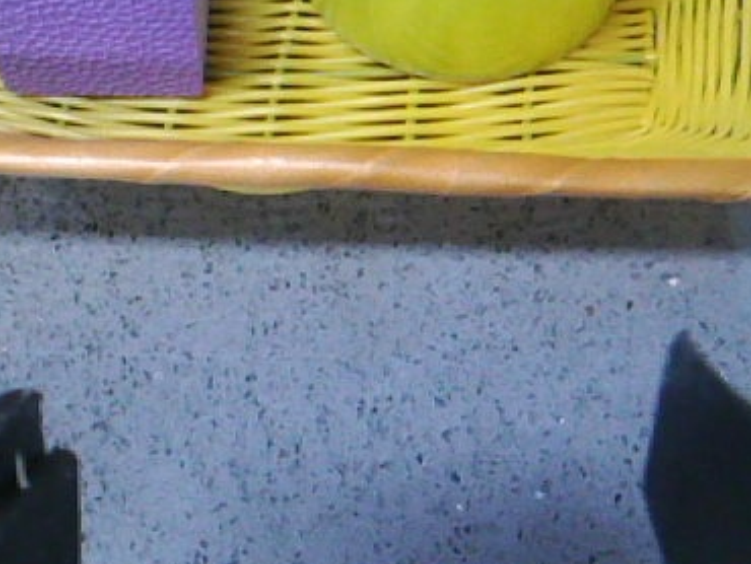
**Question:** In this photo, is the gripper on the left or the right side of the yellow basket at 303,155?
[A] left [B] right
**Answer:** B

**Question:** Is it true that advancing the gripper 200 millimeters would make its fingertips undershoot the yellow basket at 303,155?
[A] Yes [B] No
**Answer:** B

